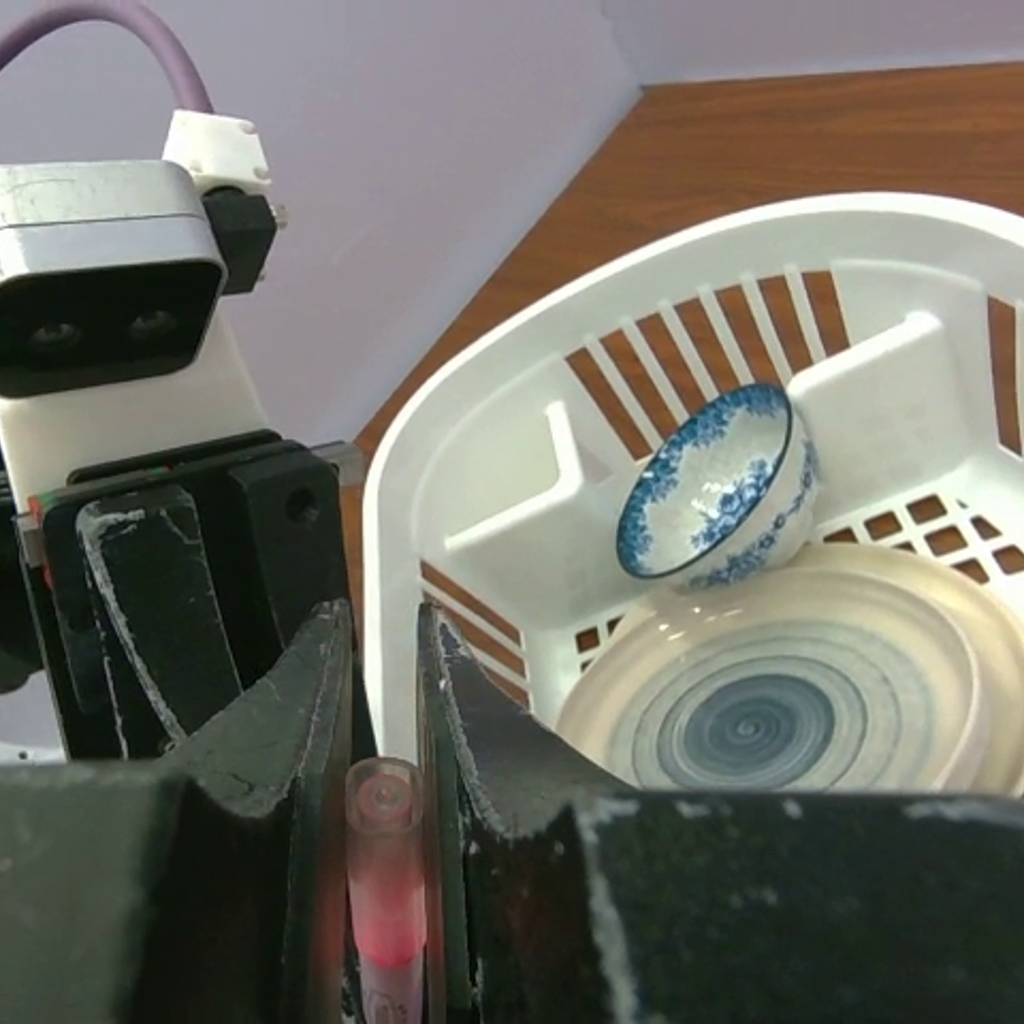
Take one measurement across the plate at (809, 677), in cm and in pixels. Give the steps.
Actual span ≈ 17.7 cm
Edge pixels: (583, 679), (978, 679)
Span in pixels = 978 - 583 = 395 px
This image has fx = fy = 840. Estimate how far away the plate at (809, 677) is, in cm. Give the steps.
Distance from the camera = focal length * actual span / span in pixels = 840 * 17.7 / 395 = 37.6 cm
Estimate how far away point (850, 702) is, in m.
0.353
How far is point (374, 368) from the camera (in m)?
0.830
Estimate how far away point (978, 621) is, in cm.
35.8
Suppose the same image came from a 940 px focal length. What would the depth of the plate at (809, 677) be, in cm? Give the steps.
Distance from the camera = focal length * actual span / span in pixels = 940 * 17.7 / 395 = 42.1 cm
